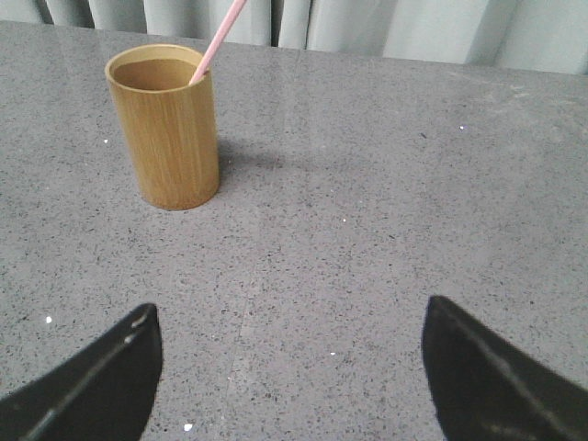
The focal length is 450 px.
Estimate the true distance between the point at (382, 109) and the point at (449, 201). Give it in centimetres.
around 17.2 cm
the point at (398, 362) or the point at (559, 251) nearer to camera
the point at (398, 362)
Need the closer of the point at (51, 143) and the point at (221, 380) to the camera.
the point at (221, 380)
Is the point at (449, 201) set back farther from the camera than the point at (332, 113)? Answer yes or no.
no
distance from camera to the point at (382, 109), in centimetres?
around 57.8 cm
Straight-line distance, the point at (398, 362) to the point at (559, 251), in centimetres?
around 20.4 cm
